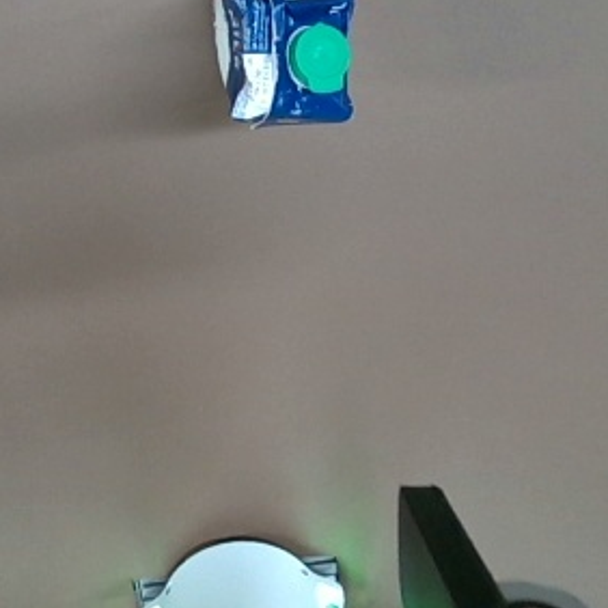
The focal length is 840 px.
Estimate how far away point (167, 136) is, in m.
0.64
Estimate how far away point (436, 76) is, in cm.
63.1
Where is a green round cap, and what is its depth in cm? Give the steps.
Location: (320, 52)
Endpoints: (320, 24), (320, 93)
Apparent span = 93 - 24 = 69 px
True span: about 3.5 cm
Distance from the camera = focal length * true span / apparent span = 840 * 3.5 / 69 = 42.6 cm
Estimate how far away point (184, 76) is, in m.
0.63
